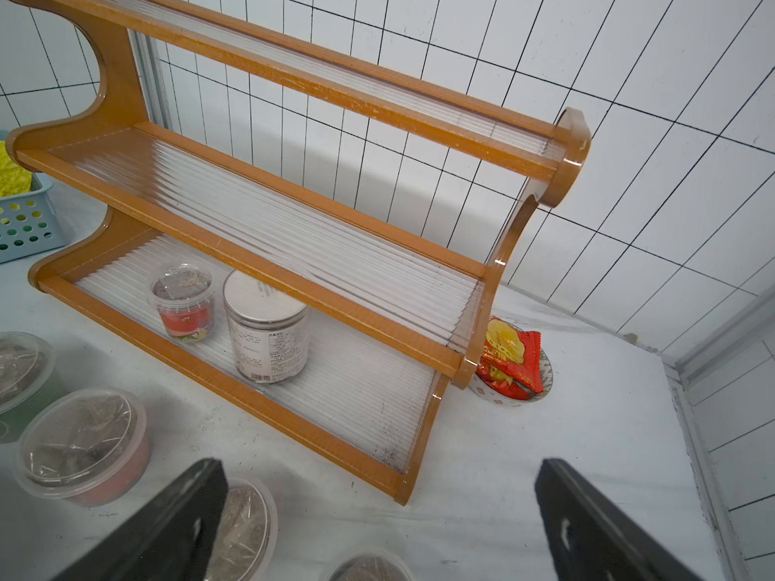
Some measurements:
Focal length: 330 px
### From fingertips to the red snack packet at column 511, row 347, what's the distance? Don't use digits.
thirty-six centimetres

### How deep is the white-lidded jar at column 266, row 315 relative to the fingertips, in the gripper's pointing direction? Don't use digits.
twenty centimetres

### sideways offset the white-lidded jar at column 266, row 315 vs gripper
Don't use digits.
left eleven centimetres

